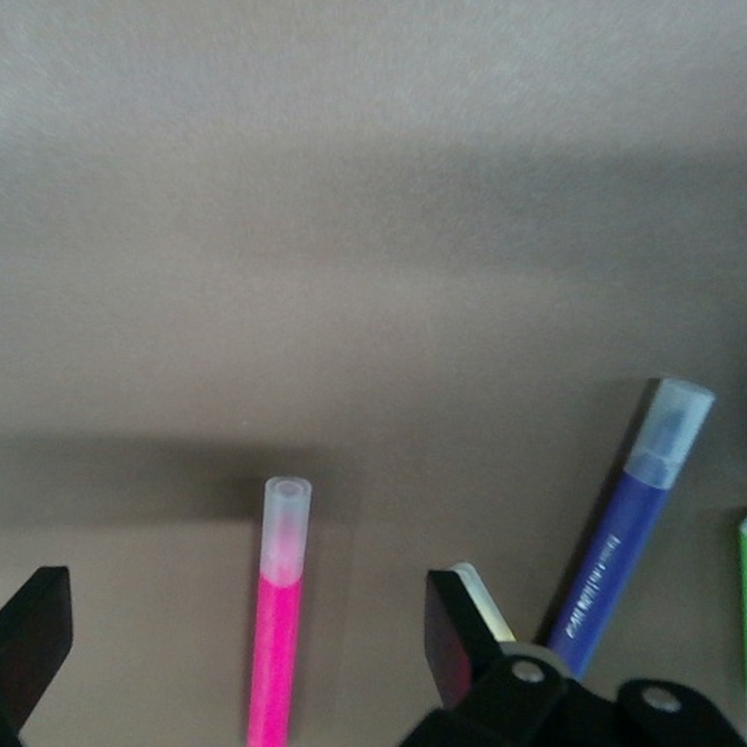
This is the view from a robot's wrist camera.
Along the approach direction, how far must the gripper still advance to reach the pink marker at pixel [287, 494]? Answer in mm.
45
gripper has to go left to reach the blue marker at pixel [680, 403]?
Nope.
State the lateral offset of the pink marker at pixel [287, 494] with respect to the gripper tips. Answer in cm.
1.0 right
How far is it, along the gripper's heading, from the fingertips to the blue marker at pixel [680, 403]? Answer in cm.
4.0
